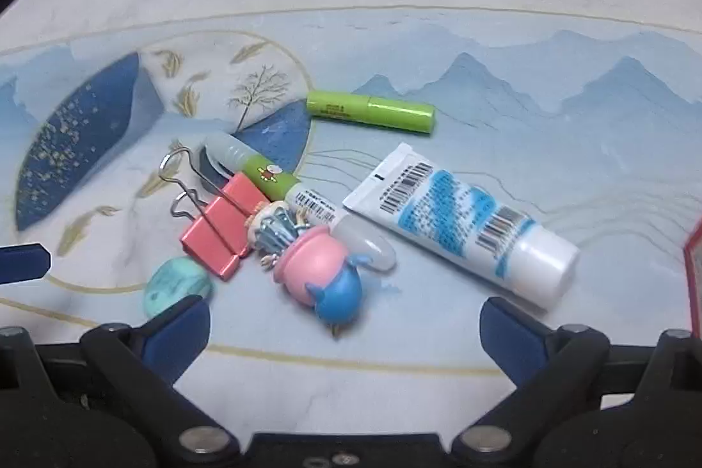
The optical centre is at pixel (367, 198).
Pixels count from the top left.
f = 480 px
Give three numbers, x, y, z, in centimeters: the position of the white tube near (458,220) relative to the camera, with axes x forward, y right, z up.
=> (22.7, 5.3, -1.4)
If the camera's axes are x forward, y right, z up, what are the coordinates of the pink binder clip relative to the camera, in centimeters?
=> (24.7, -7.0, -2.3)
